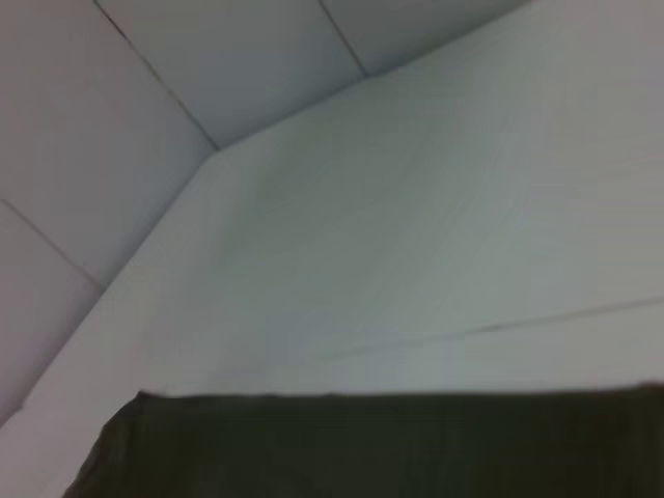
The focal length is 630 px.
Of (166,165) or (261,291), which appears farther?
(166,165)

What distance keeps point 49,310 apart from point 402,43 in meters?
0.66

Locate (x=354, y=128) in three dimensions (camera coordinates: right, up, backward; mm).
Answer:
(23, 172, -877)

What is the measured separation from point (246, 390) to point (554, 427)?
285 mm

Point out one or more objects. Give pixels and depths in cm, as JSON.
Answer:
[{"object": "shirt", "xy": [395, 446], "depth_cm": 39.4}]

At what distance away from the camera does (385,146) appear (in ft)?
2.51

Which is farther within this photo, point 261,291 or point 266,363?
point 261,291

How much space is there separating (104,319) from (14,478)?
0.26m

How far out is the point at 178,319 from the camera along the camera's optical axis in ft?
2.46

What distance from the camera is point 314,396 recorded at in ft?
1.58

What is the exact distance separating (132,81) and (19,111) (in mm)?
224

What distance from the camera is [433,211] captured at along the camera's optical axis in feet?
1.91

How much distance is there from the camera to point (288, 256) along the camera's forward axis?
2.280 feet

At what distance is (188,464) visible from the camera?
0.51m

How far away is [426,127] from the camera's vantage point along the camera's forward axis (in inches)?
28.86

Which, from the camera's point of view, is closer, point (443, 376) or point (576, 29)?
point (443, 376)

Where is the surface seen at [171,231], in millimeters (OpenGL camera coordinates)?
(-271, 32, -1027)

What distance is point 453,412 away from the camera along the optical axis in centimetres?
38.6
